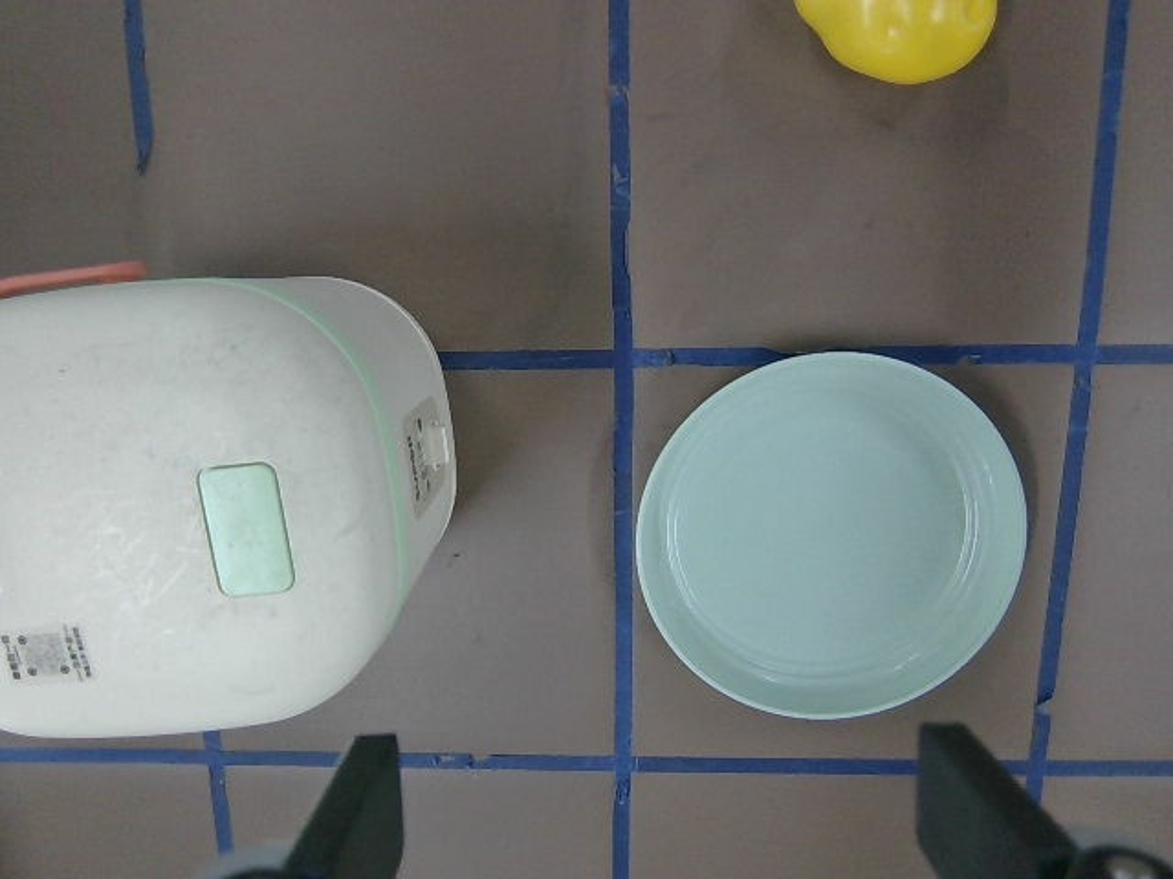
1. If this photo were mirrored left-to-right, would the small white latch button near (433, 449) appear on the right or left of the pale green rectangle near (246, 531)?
left
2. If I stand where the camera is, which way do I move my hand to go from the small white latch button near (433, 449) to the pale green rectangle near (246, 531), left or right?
left
